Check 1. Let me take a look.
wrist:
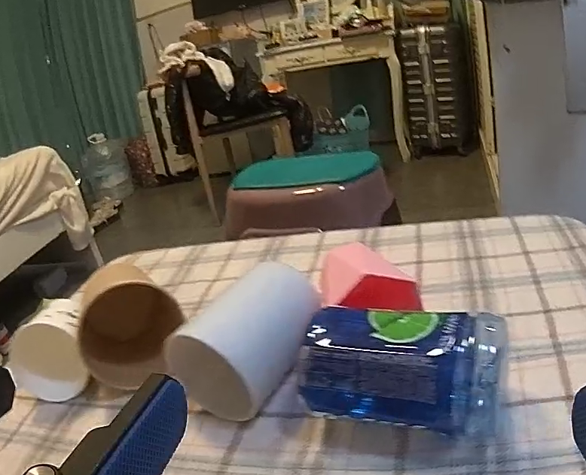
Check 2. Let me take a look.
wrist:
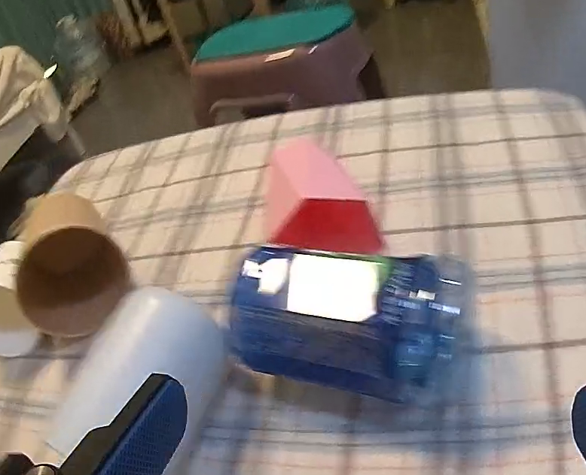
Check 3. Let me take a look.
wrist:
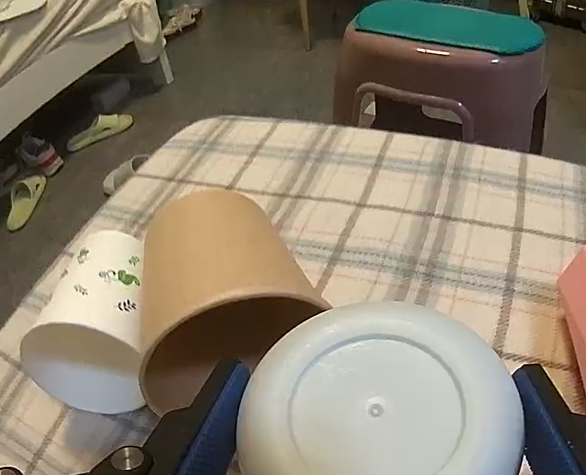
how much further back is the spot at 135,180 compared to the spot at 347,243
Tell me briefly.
by 0.09 metres
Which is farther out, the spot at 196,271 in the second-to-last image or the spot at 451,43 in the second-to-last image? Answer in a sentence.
The spot at 451,43 in the second-to-last image sits farther back.
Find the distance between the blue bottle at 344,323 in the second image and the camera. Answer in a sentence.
That's 0.19 metres.
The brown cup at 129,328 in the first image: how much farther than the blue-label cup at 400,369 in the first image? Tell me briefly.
Just about 0.18 metres.
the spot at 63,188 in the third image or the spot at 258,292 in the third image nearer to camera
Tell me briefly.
The spot at 258,292 in the third image.
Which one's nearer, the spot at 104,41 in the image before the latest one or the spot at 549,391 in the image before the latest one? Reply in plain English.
The spot at 549,391 in the image before the latest one, it seems.
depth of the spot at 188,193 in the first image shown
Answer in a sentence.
I'd say 2.72 metres.
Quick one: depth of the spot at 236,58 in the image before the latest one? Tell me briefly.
About 0.77 metres.
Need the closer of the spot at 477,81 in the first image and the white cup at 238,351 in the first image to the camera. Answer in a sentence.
That's the white cup at 238,351 in the first image.
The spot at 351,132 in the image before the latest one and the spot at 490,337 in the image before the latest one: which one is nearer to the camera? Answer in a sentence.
The spot at 490,337 in the image before the latest one is in front.
